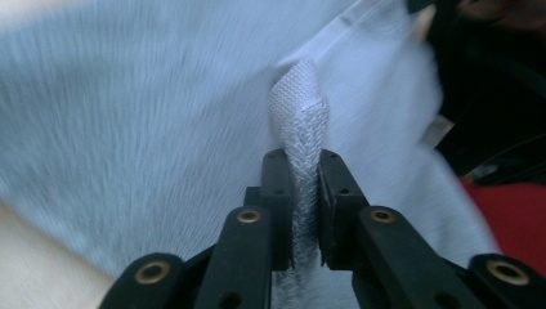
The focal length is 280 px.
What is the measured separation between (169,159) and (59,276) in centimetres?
6.8

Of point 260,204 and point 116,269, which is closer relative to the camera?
point 260,204

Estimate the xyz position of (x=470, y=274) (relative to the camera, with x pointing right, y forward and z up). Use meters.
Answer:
(0.040, 0.057, -0.025)

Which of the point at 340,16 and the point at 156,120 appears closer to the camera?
the point at 156,120

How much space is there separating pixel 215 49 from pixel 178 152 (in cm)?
8.2

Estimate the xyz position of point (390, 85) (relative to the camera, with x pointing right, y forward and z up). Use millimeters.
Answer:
(91, 216, 54)

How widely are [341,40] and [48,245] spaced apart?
0.707ft

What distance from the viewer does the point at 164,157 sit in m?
0.150

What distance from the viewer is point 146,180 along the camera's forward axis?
14.1 cm

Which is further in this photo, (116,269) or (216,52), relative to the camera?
(216,52)

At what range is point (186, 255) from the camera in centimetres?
12.5

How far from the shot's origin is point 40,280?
0.347 ft

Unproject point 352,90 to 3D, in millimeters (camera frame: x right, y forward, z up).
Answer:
(55, 195, 45)

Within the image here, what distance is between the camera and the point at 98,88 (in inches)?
5.93

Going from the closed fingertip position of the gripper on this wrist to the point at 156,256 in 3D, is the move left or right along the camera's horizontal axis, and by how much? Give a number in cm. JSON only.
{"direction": "left", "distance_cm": 3.5}

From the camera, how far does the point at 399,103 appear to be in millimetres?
216

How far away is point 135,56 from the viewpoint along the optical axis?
0.551ft

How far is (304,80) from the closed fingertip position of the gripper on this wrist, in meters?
0.041

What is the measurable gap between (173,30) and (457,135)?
1.501ft

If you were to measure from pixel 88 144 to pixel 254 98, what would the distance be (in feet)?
0.330

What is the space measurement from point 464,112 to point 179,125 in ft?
1.446

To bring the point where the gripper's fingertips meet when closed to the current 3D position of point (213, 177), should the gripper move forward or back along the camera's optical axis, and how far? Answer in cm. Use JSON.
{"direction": "forward", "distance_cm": 4.5}

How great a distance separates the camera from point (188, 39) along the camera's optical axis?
0.189 metres

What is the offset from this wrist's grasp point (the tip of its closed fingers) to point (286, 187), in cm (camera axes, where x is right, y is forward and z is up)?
(-0.6, -3.0, -0.2)

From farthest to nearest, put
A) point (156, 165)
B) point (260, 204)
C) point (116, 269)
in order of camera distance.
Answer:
point (156, 165)
point (116, 269)
point (260, 204)

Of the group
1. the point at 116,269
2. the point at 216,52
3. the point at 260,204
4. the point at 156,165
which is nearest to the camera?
the point at 260,204

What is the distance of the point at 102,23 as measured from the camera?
0.538 feet
